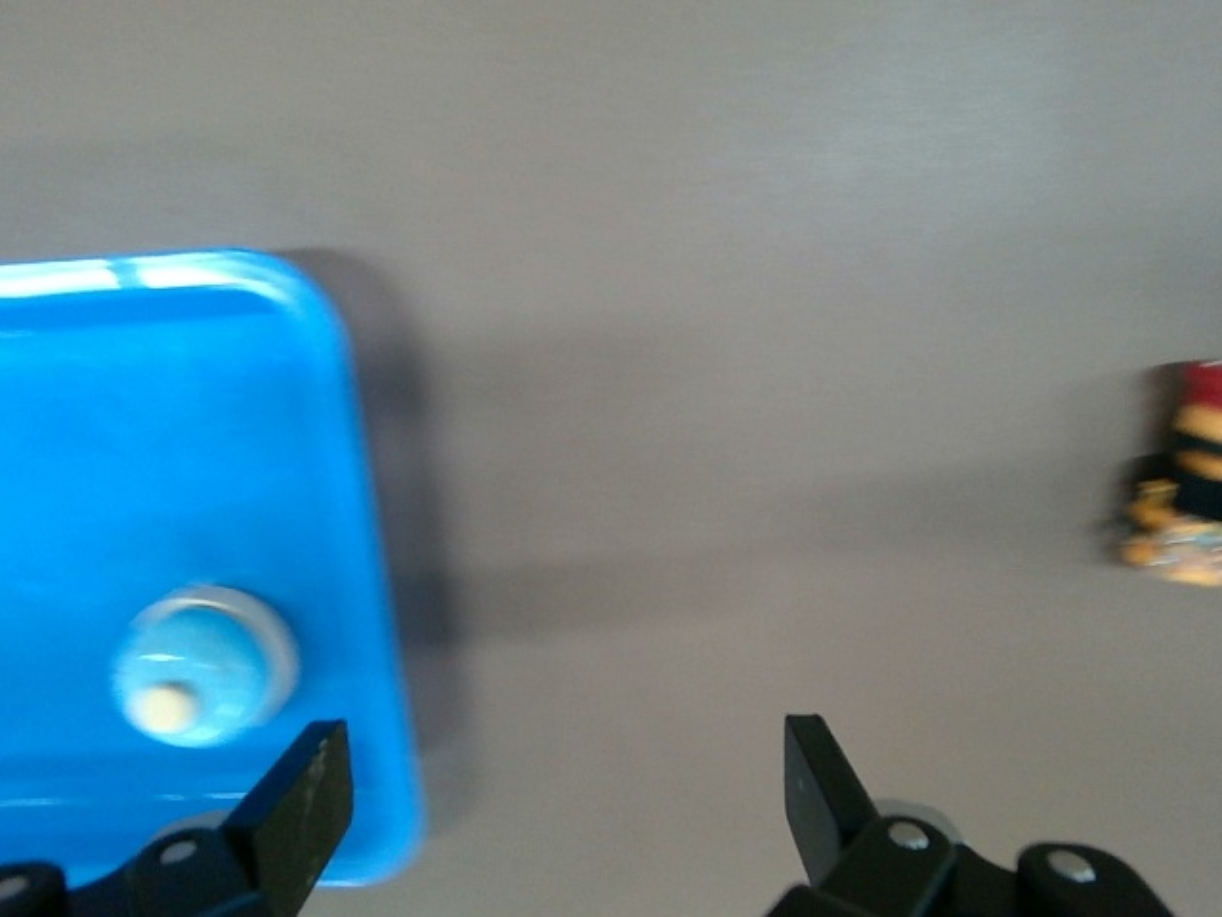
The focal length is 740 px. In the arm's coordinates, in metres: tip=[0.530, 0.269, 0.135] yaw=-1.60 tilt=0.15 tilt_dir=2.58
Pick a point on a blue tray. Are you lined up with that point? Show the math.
Blue tray: at (184, 449)
Where the gripper would land: (610, 526)
Gap right in the image: about -0.170 m
Gap up in the image: about 0.034 m
Image right, in the arm's axes = (cos(yaw), sin(yaw)) = (cos(-1.60), sin(-1.60)) = (-0.029, -1.000)
Image up, in the arm's axes = (-sin(yaw), cos(yaw)) = (1.000, -0.029)
Move = gap right * image right + gap up * image up = -0.170 * (-0.029, -1.000) + 0.034 * (1.000, -0.029) = (0.039, 0.169) m
Target = tip + move = (0.530, 0.269) + (0.039, 0.169) = (0.569, 0.438) m
Distance to move = sqrt(0.039^2 + 0.169^2) = 0.173 m
Lined up (within 0.02 m)? 0.173 >= 0.02, so no
